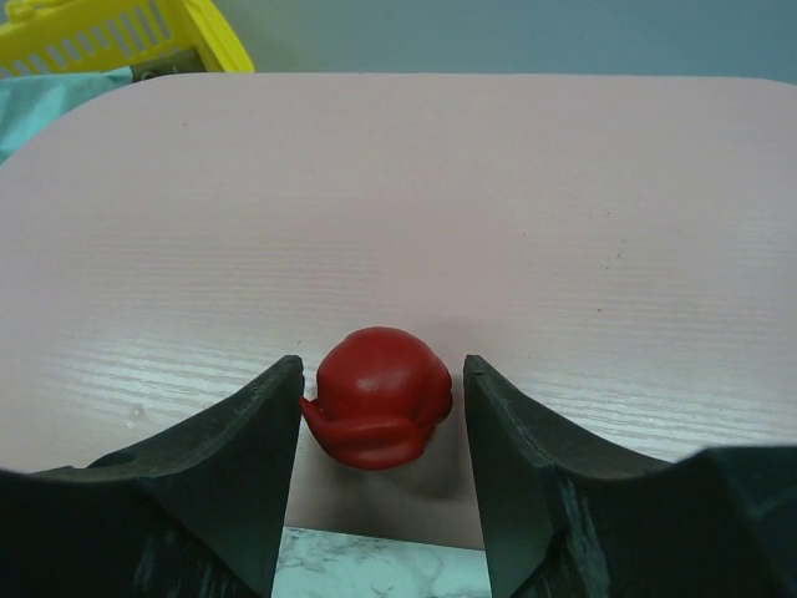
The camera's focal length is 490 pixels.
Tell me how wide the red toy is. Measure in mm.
Probably around 34 mm.
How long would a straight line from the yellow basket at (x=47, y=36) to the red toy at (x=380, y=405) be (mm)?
~568 mm
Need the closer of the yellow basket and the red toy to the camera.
The red toy is in front.
